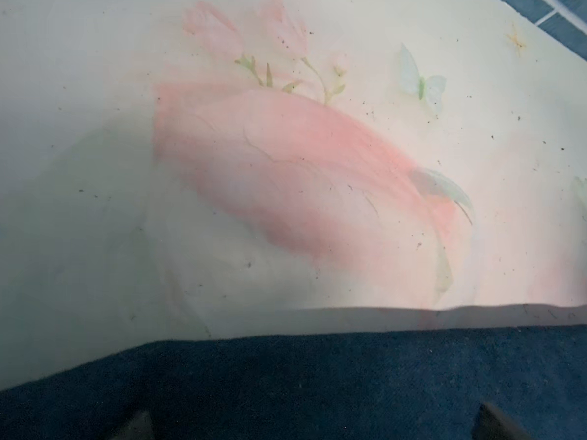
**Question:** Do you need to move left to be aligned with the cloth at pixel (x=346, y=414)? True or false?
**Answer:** False.

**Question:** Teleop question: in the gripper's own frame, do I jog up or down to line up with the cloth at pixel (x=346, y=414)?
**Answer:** Down.

